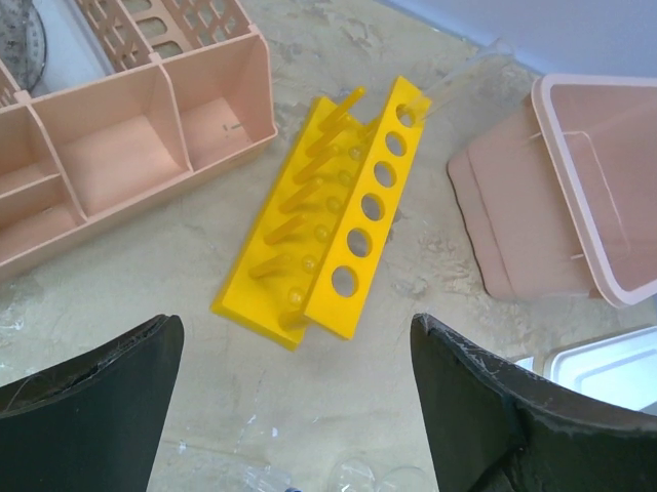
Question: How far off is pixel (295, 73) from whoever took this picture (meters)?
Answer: 0.438 meters

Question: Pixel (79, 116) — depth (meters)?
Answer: 0.273 meters

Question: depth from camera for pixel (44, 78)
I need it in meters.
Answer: 0.295 meters

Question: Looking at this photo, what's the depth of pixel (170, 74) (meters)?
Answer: 0.295 meters

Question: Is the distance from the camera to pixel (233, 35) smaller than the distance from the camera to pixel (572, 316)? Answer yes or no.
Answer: yes

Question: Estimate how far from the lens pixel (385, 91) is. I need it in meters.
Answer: 0.495 meters

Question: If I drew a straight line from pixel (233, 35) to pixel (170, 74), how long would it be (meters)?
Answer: 0.067 meters

